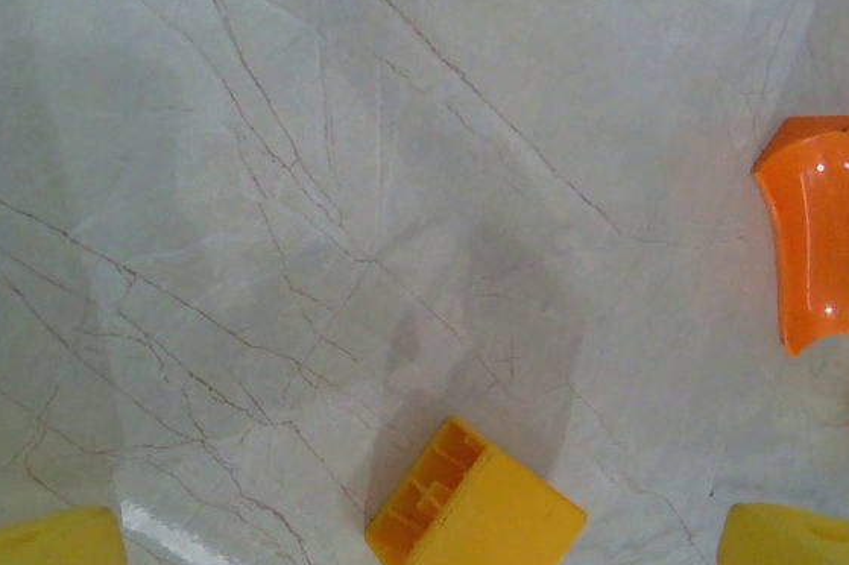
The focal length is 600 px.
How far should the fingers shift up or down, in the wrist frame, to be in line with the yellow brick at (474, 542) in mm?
20 mm down
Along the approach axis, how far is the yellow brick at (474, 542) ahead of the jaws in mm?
17 mm
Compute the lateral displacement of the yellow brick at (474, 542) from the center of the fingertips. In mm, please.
11 mm to the right
